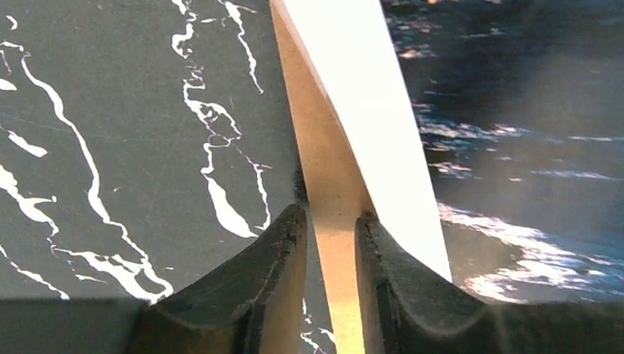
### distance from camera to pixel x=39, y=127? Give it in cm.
14.5

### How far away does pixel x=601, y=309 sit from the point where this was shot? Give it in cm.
3.3

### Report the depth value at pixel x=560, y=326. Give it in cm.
3.2

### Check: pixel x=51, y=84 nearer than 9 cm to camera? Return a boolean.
False

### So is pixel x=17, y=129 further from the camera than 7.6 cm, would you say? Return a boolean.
True

